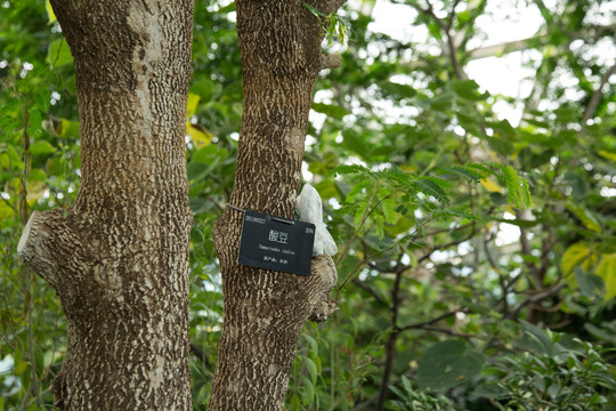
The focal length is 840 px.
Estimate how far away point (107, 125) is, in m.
0.998
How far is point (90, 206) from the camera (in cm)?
98.9
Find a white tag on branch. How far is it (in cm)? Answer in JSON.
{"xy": [316, 218], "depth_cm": 111.4}
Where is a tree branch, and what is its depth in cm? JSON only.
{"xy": [434, 320], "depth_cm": 182.9}
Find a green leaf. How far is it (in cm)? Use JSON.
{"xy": [448, 365], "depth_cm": 170.0}
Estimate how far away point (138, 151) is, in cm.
99.8
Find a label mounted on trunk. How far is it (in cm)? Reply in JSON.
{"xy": [276, 243], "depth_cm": 105.8}
